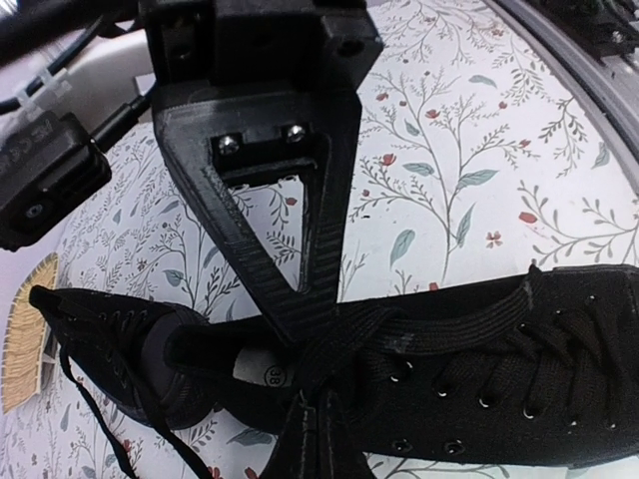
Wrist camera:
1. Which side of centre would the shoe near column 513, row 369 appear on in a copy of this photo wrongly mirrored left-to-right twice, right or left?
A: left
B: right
B
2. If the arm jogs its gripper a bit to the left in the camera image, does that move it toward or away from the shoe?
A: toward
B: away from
B
